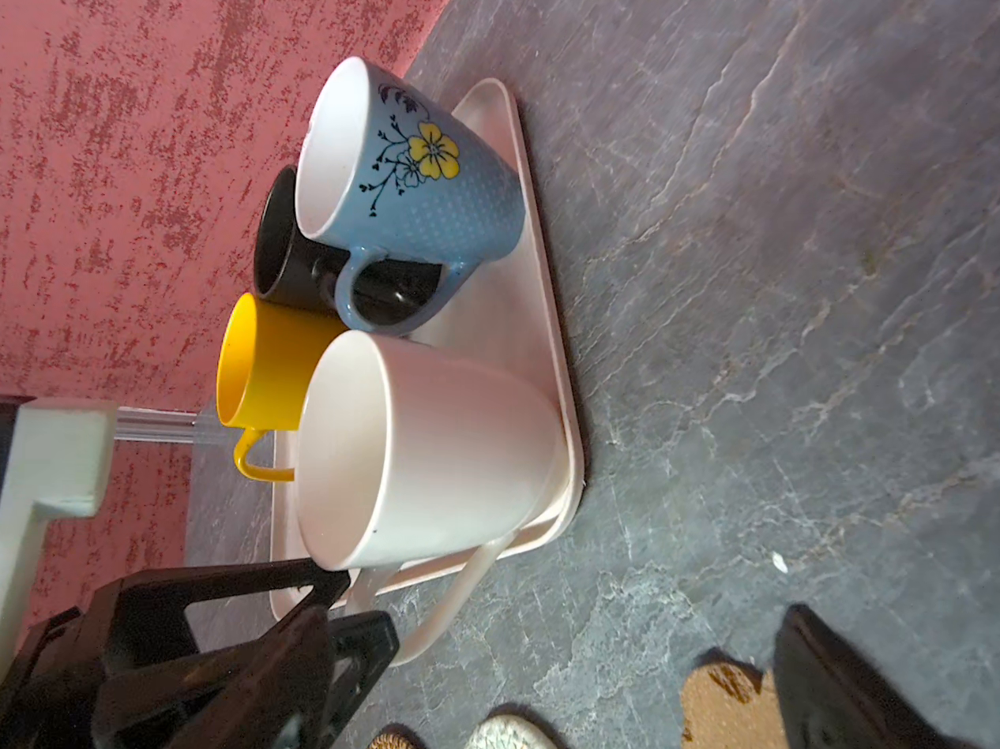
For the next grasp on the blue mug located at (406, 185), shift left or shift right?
That's left.
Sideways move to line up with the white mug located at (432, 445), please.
Should be 3.7 centimeters to the left.
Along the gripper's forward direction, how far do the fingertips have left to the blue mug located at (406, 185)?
Approx. 18.3 centimeters.
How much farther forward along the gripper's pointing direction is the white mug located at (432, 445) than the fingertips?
The white mug located at (432, 445) is 8.5 centimeters ahead.
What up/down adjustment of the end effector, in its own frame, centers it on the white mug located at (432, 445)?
The up/down move of the end effector in its own frame that lines it up with the white mug located at (432, 445) is 2.5 centimeters down.
